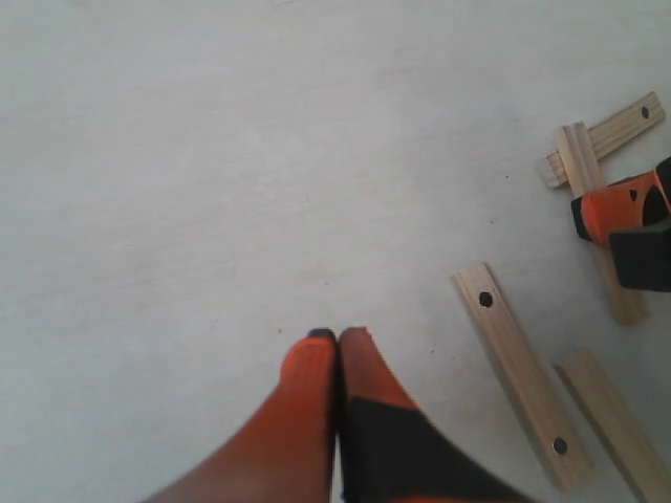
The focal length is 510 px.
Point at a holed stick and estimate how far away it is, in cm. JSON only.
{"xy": [521, 373], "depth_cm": 25.7}
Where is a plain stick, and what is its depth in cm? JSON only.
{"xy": [619, 424], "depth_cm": 26.0}
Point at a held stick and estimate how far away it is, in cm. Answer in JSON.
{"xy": [579, 157], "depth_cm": 30.6}
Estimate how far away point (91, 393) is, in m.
0.215
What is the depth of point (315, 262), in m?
0.255
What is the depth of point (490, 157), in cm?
30.0
